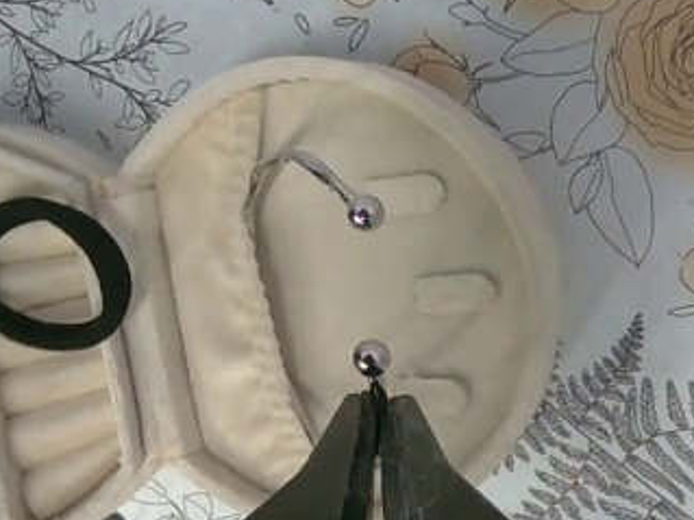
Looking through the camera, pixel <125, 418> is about 19 cm away.
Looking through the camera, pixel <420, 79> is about 18 cm away.
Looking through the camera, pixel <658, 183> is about 18 cm away.
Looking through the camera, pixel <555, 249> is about 19 cm away.
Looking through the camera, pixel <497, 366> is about 18 cm away.
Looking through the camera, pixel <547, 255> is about 17 cm away.
